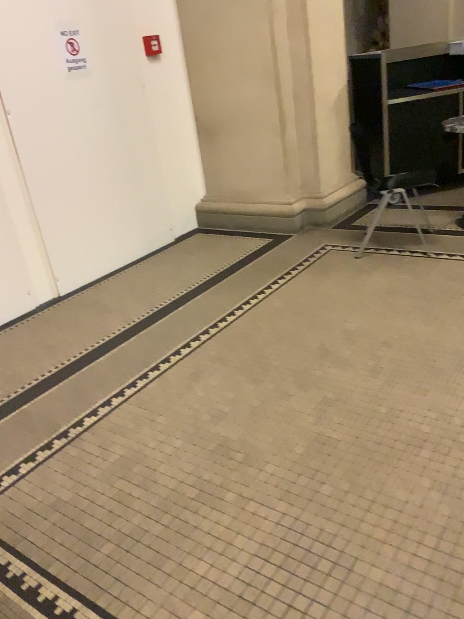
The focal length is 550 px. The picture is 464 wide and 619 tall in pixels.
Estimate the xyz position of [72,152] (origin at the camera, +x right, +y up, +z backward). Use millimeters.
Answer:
(-1086, 1070, -3763)

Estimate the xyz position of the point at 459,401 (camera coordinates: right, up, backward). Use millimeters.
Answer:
(875, -352, -2139)

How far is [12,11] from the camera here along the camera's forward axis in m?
3.27

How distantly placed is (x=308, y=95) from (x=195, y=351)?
2407mm

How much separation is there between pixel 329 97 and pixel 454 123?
110cm

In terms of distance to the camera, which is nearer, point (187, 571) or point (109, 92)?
point (187, 571)

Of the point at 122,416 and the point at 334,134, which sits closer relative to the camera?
the point at 122,416

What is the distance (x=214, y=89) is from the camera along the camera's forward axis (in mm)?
4384

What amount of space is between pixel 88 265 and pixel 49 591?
2.72 m

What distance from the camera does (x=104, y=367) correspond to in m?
2.81

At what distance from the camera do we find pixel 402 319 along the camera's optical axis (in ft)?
9.22

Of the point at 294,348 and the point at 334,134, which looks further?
the point at 334,134

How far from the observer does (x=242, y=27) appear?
4027mm

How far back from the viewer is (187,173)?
4768 millimetres

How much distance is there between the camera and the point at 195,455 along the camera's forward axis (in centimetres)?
208

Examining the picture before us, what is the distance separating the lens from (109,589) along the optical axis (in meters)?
1.61

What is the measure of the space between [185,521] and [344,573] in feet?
1.74

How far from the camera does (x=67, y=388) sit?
2.68 m

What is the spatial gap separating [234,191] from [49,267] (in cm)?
170

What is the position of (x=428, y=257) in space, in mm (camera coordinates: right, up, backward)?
(1250, 332, -3519)

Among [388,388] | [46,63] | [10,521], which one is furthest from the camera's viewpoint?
[46,63]

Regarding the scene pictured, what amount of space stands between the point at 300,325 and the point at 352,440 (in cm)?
98

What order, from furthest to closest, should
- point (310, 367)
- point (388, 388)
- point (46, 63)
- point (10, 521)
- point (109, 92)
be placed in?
point (109, 92)
point (46, 63)
point (310, 367)
point (388, 388)
point (10, 521)
